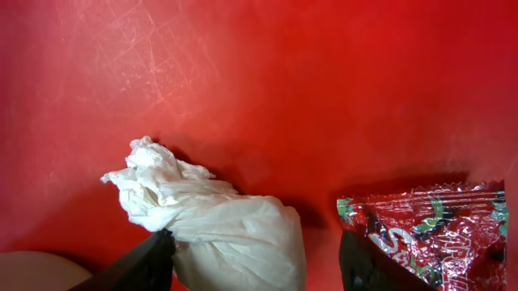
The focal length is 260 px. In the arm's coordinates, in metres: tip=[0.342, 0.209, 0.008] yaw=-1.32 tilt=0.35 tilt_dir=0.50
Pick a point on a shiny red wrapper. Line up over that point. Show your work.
Shiny red wrapper: pixel (428, 226)
Going straight down, the gripper lands at: (256, 241)
Gap right in the picture ≈ 0.062 m
Gap up in the picture ≈ 0.005 m
Picture right, in the arm's axes = (cos(yaw), sin(yaw)) = (cos(-1.32), sin(-1.32)) = (0.248, -0.969)
Picture up, in the arm's axes = (-sin(yaw), cos(yaw)) = (0.969, 0.248)
Move = gap right * picture right + gap up * picture up = 0.062 * (0.248, -0.969) + 0.005 * (0.969, 0.248) = (0.020, -0.059) m
Goal = tip + move = (0.342, 0.209) + (0.020, -0.059) = (0.362, 0.150) m
Length of the move = sqrt(0.020^2 + (-0.059)^2) = 0.062 m
Lined up to begin with (within 0.02 m)? 0.062 >= 0.02, so no
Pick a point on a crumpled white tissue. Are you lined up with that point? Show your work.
Crumpled white tissue: pixel (218, 226)
Going straight down, the gripper lands at: (256, 241)
Gap right in the picture ≈ -0.013 m
Gap up in the picture ≈ 0.007 m
Picture right, in the arm's axes = (cos(yaw), sin(yaw)) = (cos(-1.32), sin(-1.32)) = (0.248, -0.969)
Picture up, in the arm's axes = (-sin(yaw), cos(yaw)) = (0.969, 0.248)
Move = gap right * picture right + gap up * picture up = -0.013 * (0.248, -0.969) + 0.007 * (0.969, 0.248) = (0.004, 0.014) m
Goal = tip + move = (0.342, 0.209) + (0.004, 0.014) = (0.346, 0.223) m
Length of the move = sqrt(0.004^2 + 0.014^2) = 0.015 m
Lined up (within 0.02 m)? 0.015 < 0.02, so yes
